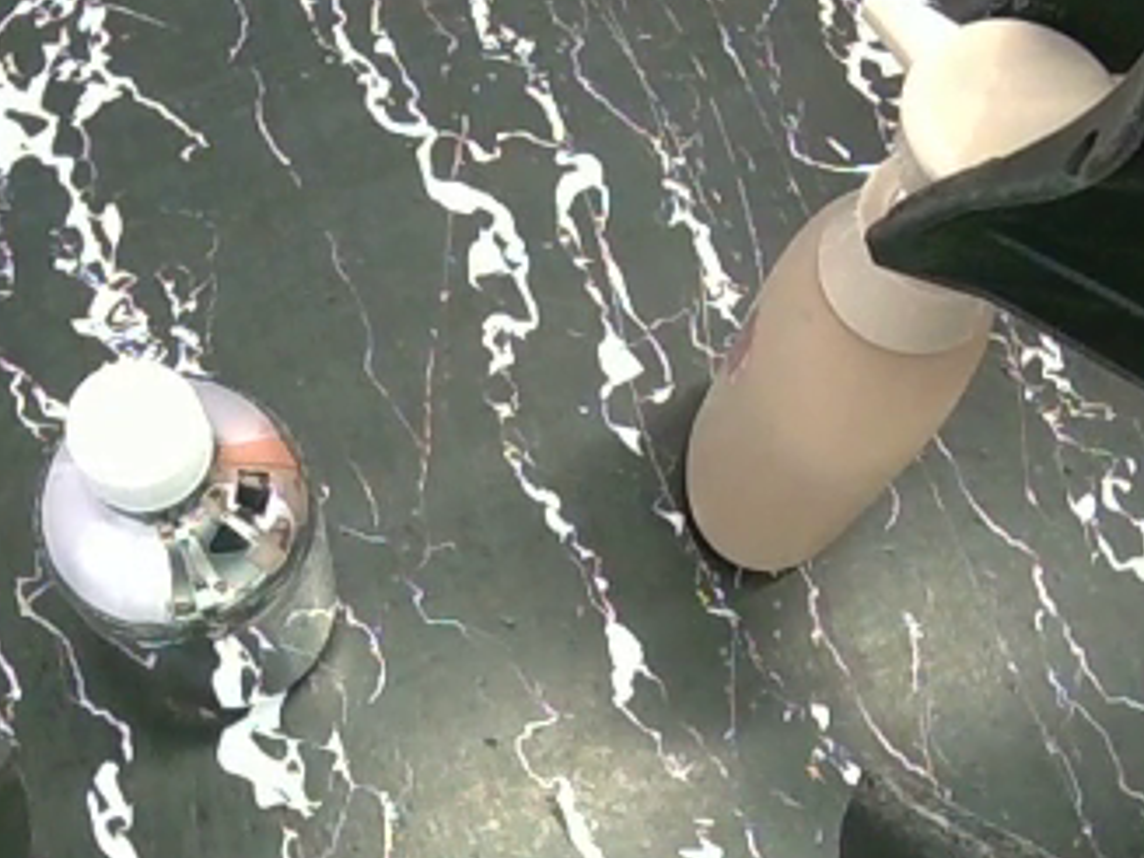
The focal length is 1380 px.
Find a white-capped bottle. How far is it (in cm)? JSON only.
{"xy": [183, 541], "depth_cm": 33.6}
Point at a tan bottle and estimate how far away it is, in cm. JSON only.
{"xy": [855, 362], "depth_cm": 35.0}
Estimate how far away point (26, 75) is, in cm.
51.9
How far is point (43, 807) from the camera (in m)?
0.451
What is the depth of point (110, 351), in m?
0.492
